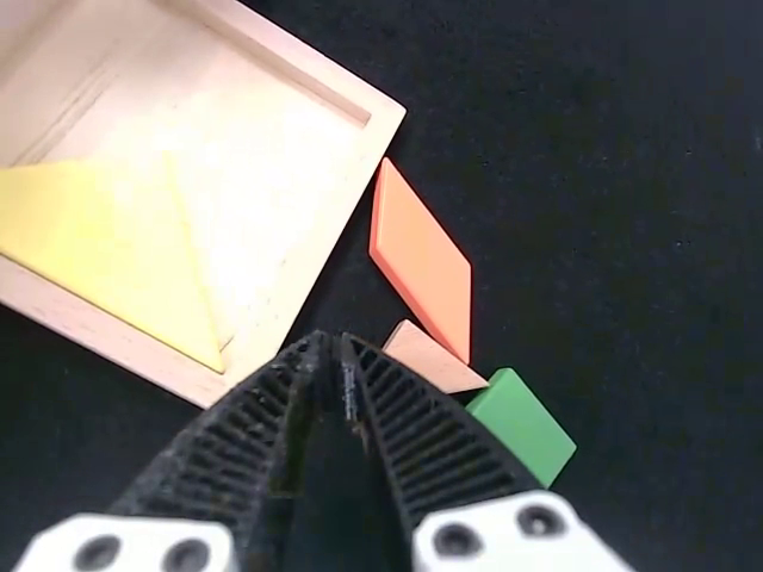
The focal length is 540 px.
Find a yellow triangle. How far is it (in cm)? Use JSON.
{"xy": [99, 227], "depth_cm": 15.3}
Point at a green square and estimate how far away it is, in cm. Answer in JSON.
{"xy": [507, 408], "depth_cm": 17.1}
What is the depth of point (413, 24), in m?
0.219
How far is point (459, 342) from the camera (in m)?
0.178
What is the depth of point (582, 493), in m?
0.184
